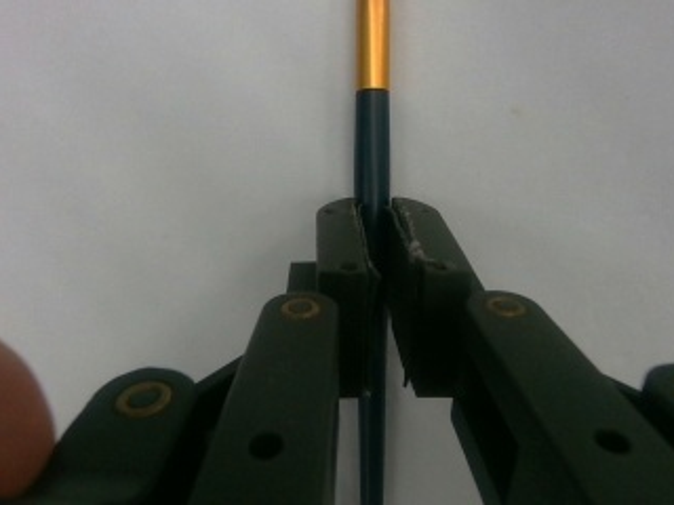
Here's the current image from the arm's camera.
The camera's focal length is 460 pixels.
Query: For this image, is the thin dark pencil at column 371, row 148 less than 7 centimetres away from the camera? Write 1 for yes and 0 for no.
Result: 0
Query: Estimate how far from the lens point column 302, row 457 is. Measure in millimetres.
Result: Maybe 46 millimetres.
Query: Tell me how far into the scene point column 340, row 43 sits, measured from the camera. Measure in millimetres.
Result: I'd say 109 millimetres.
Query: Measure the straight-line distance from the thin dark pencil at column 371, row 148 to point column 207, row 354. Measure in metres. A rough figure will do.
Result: Best guess: 0.07 metres.
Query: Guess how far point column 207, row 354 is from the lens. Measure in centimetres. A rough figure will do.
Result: 12 centimetres, roughly.
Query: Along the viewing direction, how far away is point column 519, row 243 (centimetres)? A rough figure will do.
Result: Point column 519, row 243 sits about 11 centimetres away.
